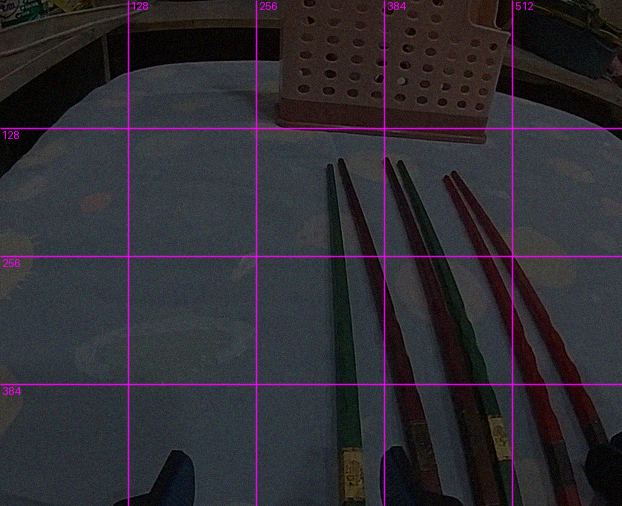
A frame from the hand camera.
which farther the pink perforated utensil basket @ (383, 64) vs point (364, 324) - The pink perforated utensil basket @ (383, 64)
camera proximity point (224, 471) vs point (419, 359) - Point (224, 471)
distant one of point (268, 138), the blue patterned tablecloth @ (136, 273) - Point (268, 138)
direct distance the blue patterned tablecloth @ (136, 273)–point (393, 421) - 13.7cm
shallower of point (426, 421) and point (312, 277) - Point (426, 421)
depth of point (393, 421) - 15.6cm
